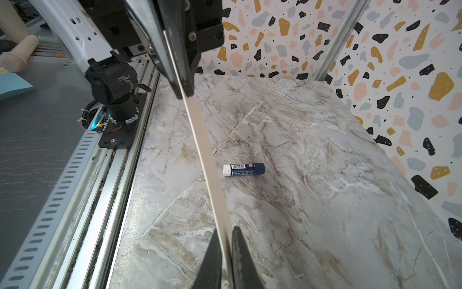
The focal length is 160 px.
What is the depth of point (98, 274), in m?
0.250
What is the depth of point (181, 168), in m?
0.379
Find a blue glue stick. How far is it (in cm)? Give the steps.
Position in the image: (243, 169)
Edges: (222, 171), (265, 168)
Apparent size = √((265 − 222)² + (171 − 168)²) = 43 px
Real size ≈ 10.1 cm
Depth = focal length × real size ÷ apparent size = 160 × 10.1 ÷ 43 = 37.6 cm
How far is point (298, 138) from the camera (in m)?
0.489
